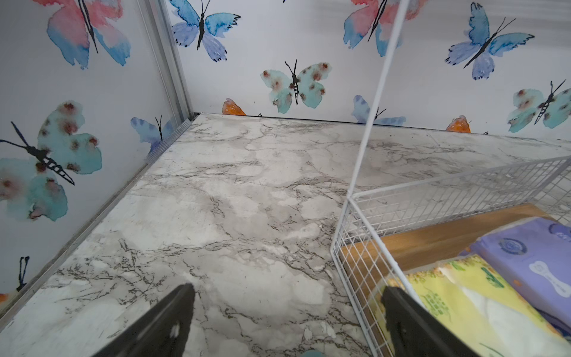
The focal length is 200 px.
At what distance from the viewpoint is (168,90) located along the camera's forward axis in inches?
17.46

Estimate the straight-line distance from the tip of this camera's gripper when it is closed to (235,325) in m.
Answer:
0.10

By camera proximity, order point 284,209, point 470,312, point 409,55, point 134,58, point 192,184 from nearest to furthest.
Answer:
1. point 470,312
2. point 284,209
3. point 192,184
4. point 134,58
5. point 409,55

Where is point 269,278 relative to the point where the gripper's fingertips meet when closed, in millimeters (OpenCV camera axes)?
(-18, 38, 102)

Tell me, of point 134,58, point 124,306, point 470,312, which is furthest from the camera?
point 134,58

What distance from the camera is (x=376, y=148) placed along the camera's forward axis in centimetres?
38.2

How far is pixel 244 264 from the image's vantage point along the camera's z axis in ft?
0.68

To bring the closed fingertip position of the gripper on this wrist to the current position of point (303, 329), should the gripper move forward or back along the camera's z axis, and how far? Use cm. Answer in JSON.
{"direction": "forward", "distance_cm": 7.3}

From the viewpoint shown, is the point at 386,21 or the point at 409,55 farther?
the point at 409,55

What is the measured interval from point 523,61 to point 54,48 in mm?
779

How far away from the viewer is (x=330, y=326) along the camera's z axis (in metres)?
0.17

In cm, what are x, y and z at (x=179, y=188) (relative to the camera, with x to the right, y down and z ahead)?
(-15.3, 0.9, 28.2)

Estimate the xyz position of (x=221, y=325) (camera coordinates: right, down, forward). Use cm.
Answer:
(-5.6, 11.3, 16.8)

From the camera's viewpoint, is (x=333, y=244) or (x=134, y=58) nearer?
(x=333, y=244)

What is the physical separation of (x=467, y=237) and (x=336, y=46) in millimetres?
372

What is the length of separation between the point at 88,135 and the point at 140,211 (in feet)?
0.52

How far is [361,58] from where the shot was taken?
0.41m

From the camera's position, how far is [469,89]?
1.422 ft

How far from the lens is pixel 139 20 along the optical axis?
1.195ft

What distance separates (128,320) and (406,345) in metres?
0.21

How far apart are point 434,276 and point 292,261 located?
12.2 centimetres

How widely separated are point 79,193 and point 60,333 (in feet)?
0.66

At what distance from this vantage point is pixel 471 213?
0.27m

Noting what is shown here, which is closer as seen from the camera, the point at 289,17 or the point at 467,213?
the point at 467,213

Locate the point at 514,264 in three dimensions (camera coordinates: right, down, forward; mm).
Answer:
(156, 53, 138)

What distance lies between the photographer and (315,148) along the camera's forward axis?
1.217ft

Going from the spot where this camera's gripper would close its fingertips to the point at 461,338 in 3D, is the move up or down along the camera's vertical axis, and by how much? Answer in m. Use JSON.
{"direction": "down", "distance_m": 0.031}
